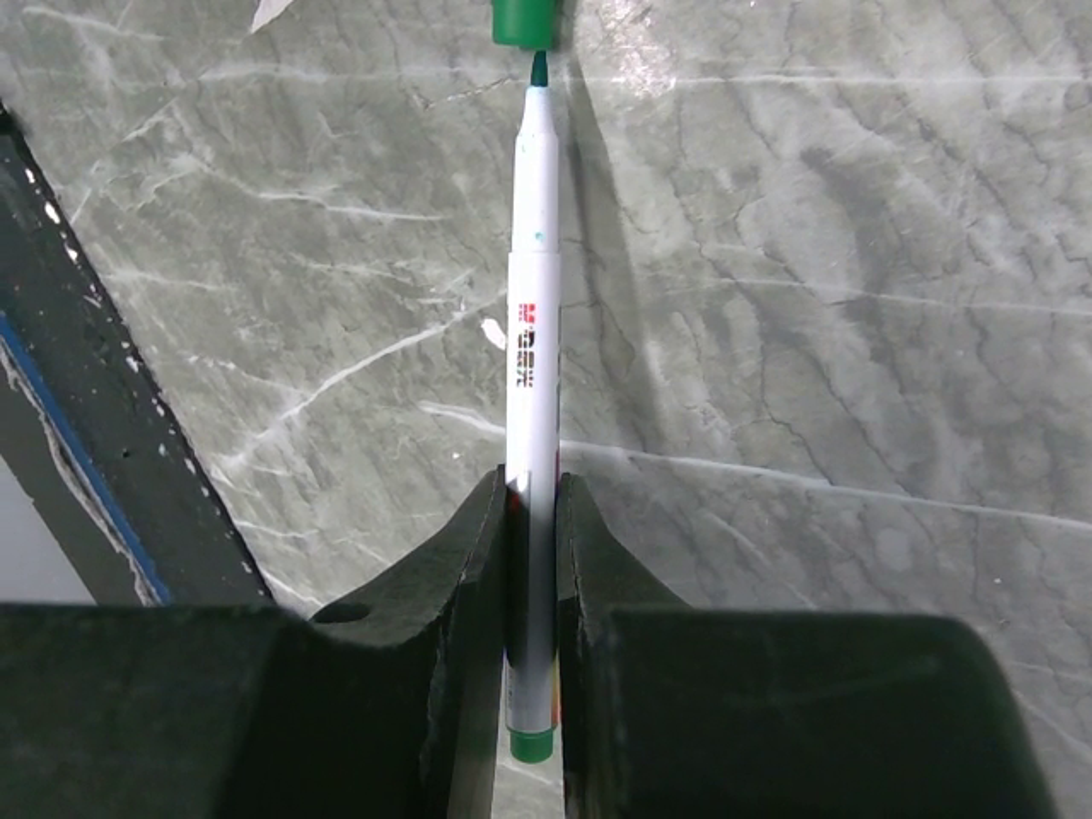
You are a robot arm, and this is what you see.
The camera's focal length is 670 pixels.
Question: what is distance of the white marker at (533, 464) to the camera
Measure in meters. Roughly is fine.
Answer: Around 0.13 meters.

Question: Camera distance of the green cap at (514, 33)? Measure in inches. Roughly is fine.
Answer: About 5 inches.

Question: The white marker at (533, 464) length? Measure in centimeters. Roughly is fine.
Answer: 13 centimeters or so.

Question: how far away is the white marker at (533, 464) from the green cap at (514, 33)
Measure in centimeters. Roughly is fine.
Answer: About 8 centimeters, straight-line.

